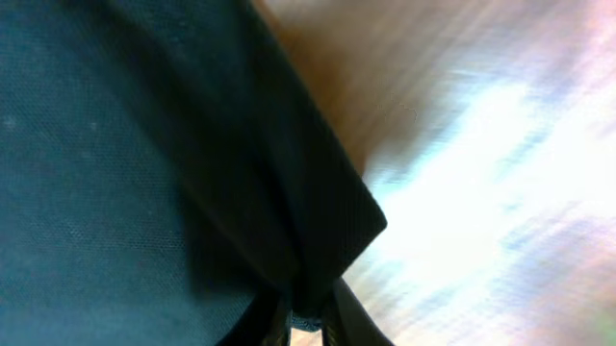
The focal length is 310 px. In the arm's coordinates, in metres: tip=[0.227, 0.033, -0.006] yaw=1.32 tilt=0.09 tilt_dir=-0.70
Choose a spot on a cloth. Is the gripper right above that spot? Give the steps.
Cloth: pixel (191, 215)
Spot straight below the gripper: (304, 286)
Offset right in the picture ≈ -0.030 m
Offset up in the picture ≈ 0.025 m
Picture right, in the arm's axes = (cos(yaw), sin(yaw)) = (cos(1.32), sin(1.32)) = (0.248, 0.969)
Picture up, in the arm's axes = (-sin(yaw), cos(yaw)) = (-0.969, 0.248)
Move = offset right * picture right + offset up * picture up = -0.030 * (0.248, 0.969) + 0.025 * (-0.969, 0.248) = (-0.032, -0.023) m
Target = tip + move = (0.227, 0.033) + (-0.032, -0.023) = (0.195, 0.010) m
Length of the move = sqrt((-0.032)^2 + (-0.023)^2) = 0.039 m
Lined up (within 0.02 m)? 0.039 >= 0.02, so no
